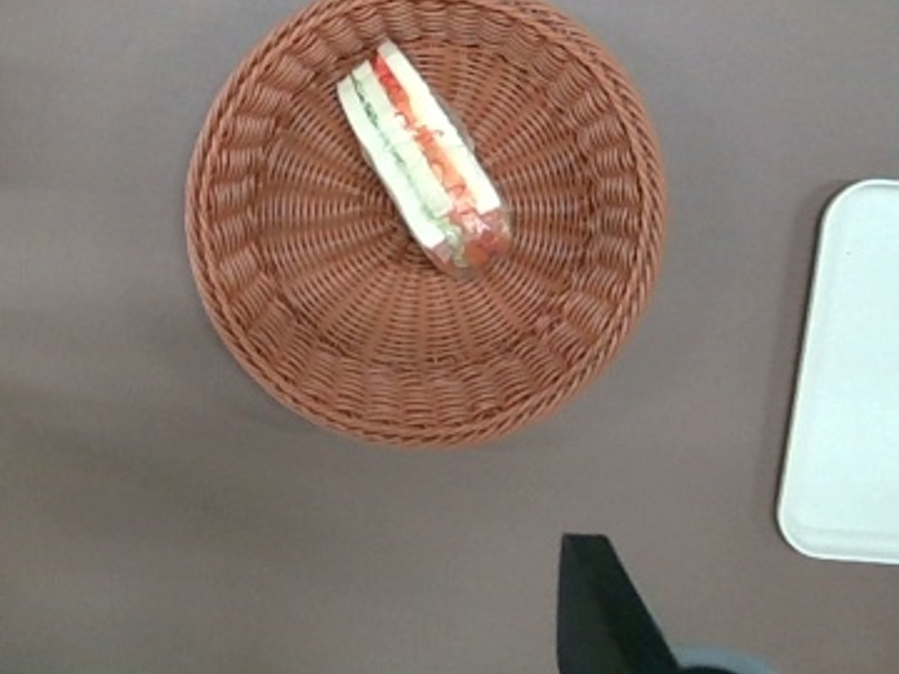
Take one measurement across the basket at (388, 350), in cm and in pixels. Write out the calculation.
Actual size ≈ 29.0 cm
Opposite edges: (188, 209), (663, 209)
Size in the image = 663 - 188 = 475 px
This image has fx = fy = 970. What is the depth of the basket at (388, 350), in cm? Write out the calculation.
Distance = focal length · actual size / size in the image = 970 · 29.0 / 475 = 59.2 cm
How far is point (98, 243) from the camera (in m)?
0.65
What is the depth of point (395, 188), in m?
0.55
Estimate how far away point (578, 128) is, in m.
0.62
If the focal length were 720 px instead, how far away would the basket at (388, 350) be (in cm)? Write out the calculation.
Distance = focal length · actual size / size in the image = 720 · 29.0 / 475 = 44.0 cm
